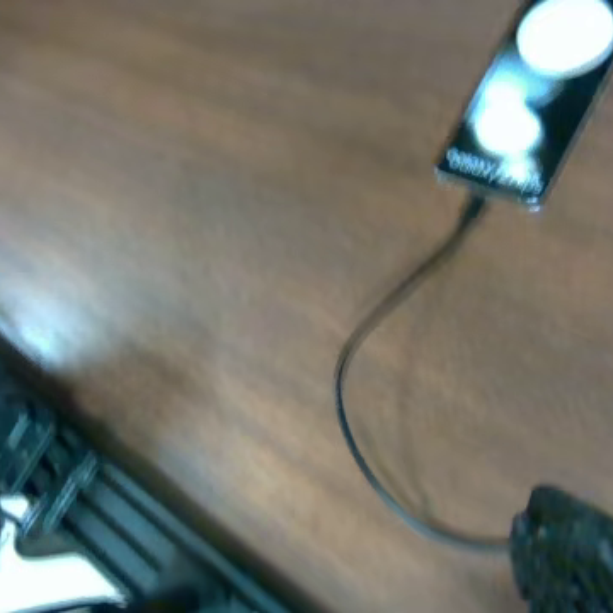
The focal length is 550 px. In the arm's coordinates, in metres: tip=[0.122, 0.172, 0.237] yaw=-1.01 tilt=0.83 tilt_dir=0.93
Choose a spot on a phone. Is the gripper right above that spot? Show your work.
Phone: pixel (567, 36)
Spot straight below the gripper: (424, 499)
Gap right in the image ≈ 0.117 m
Gap up in the image ≈ 0.286 m
Image right, in the arm's axes = (cos(yaw), sin(yaw)) = (cos(-1.01), sin(-1.01)) = (0.532, -0.847)
Image up, in the arm's axes = (-sin(yaw), cos(yaw)) = (0.847, 0.532)
Move = gap right × image right + gap up × image up = 0.117 × (0.532, -0.847) + 0.286 × (0.847, 0.532) = (0.304, 0.053) m
Target = tip + move = (0.122, 0.172) + (0.304, 0.053) = (0.426, 0.225) m
Length of the move = √(0.304² + 0.053²) = 0.309 m
Lined up (within 0.02 m)? 0.309 ≥ 0.02, so no
